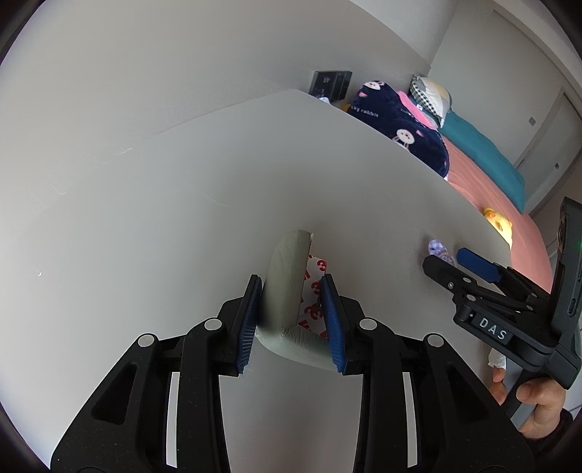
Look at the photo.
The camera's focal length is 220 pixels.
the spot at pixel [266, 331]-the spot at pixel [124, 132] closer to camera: the spot at pixel [266, 331]
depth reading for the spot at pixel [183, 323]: 115 mm
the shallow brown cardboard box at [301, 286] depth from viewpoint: can't see any shallow brown cardboard box
